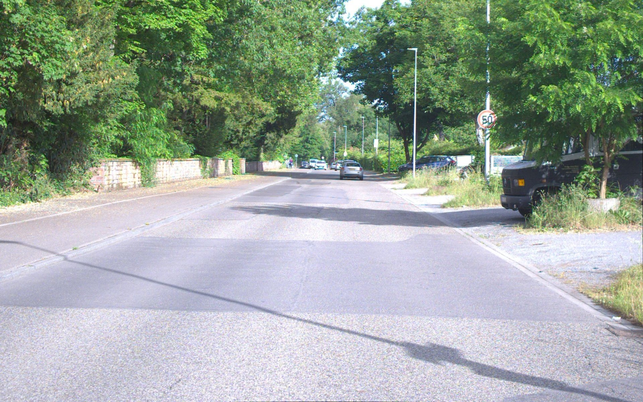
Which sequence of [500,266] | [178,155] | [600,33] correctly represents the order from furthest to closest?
[178,155] → [600,33] → [500,266]

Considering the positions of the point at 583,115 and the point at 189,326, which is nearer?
the point at 189,326

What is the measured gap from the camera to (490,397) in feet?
23.8

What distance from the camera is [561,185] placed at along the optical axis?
25976 millimetres

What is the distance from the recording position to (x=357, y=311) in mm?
11075

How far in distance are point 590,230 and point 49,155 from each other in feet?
56.6

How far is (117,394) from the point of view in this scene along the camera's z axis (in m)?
7.21

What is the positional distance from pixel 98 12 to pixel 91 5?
33 centimetres

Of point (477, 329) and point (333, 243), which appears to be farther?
point (333, 243)

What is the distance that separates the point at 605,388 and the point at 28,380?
12.5 ft

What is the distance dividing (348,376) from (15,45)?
64.5ft

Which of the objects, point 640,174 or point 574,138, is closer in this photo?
point 574,138

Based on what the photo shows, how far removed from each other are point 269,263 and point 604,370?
7.53m

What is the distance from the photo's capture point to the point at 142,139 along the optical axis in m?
51.0

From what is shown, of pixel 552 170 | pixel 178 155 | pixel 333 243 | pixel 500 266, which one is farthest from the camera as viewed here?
pixel 178 155

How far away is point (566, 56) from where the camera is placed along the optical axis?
21.1 metres

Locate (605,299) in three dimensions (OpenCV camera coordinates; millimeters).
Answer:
(3116, 1110, 12488)

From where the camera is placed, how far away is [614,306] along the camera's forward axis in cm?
1199

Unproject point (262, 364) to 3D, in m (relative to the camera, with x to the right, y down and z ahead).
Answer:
(-0.40, 1.18, 8.15)

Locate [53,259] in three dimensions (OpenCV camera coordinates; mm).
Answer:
(-3403, 798, 14695)

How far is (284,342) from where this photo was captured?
9157mm

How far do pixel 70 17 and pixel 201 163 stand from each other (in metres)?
39.8

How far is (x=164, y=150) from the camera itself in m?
51.6
